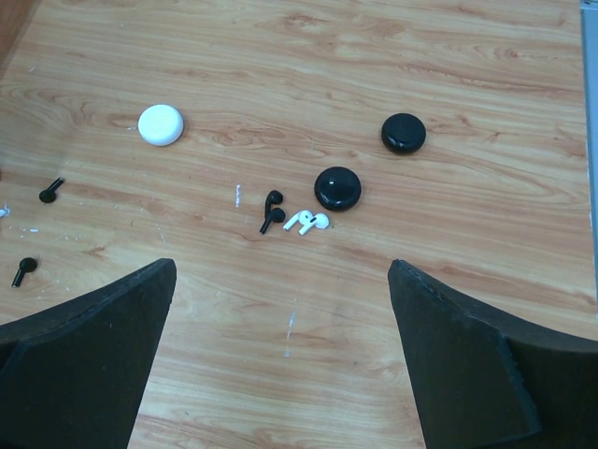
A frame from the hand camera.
If I drew a straight line from the surface at (278,282) to the surface at (210,201), how long would it be? (in centimeters) A rough figure will do.
Approx. 12 cm.
Okay, the surface at (210,201) versus the surface at (31,429): which one's closer to the camera?
The surface at (31,429).
From where the camera stands, is the surface at (278,282) or the surface at (314,79) closer?
The surface at (278,282).
Is the surface at (498,39) nearer the camera than the surface at (37,229), or is it the reverse?
The surface at (37,229).
